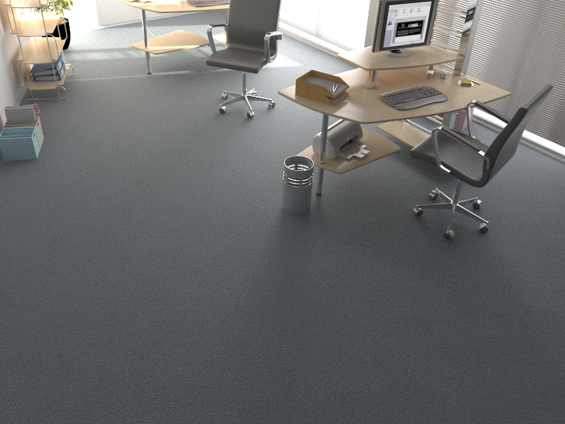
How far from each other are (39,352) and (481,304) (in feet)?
8.16

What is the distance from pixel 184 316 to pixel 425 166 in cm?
248

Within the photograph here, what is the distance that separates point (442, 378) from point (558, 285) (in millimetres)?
1165

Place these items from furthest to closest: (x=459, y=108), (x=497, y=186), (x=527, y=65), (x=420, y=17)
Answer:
(x=527, y=65)
(x=497, y=186)
(x=420, y=17)
(x=459, y=108)

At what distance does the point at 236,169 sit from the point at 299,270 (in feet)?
4.20

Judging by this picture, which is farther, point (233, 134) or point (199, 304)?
point (233, 134)

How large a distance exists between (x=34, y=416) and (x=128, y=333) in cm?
60

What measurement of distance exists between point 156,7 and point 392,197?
3.08 m

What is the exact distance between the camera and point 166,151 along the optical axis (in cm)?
464

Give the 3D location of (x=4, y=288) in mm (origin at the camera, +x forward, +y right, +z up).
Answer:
(3278, -1620, -447)

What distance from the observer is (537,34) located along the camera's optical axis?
4.67m

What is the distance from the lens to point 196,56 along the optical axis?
6446 mm

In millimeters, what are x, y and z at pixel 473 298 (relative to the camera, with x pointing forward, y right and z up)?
(3362, 1159, -521)

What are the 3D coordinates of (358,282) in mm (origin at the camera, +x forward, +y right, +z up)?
(3431, 467, -437)

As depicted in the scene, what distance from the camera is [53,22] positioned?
207 inches

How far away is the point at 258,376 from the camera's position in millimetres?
2838

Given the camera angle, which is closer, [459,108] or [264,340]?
[264,340]

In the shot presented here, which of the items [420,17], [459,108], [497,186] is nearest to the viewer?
[459,108]

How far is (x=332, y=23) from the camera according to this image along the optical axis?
21.7ft

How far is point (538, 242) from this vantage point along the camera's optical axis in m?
3.84

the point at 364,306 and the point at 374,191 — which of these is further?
the point at 374,191

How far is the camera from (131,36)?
6.91m

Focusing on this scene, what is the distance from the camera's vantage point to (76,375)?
2.80m
